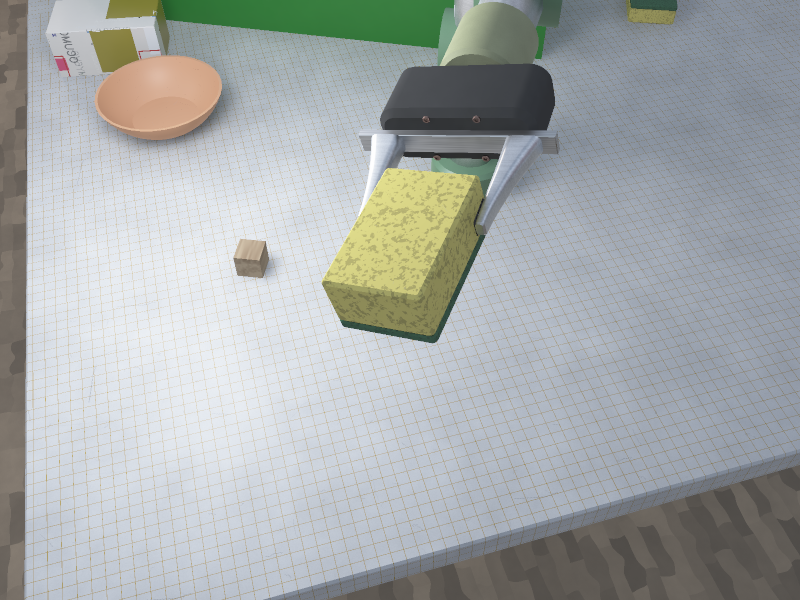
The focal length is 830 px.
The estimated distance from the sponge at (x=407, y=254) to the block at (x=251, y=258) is 350 mm.
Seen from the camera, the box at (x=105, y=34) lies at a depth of 959 mm.
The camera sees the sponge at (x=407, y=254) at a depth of 451 mm.
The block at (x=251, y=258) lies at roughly 770 mm from the camera.
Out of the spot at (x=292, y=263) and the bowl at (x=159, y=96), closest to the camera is the spot at (x=292, y=263).
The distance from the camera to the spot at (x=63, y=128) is 934 mm.
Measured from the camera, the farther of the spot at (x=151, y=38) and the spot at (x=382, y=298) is the spot at (x=151, y=38).
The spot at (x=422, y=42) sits 1028 mm from the camera.
